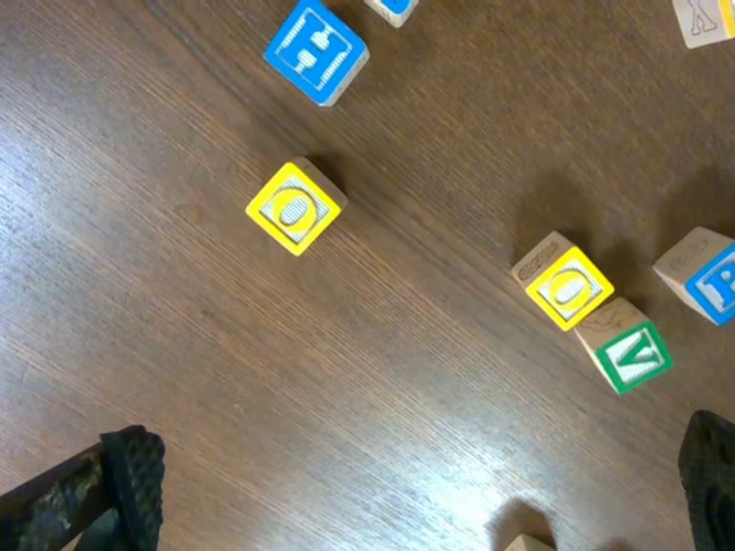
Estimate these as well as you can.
Query: Let me know the depth of pixel <574, 294>. A rough figure will do.
Result: 219 mm
Query: From pixel <170, 89>, how far is pixel <438, 98>? A rough figure will do.
Result: 122 mm
Query: How far back from the lens is pixel <438, 98>? A rough figure will do.
Result: 226 mm
Query: how far away is pixel <728, 104> from pixel <398, 129>
A rough figure will do.
Result: 154 mm
Query: what is distance of pixel <728, 104> to the camera
A rough figure will do.
Result: 217 mm
Query: What's the camera's distance to pixel <522, 140>? A rough figure will do.
Result: 229 mm
Query: Camera-to-pixel <398, 129> range? A rough figure will do.
Result: 231 mm
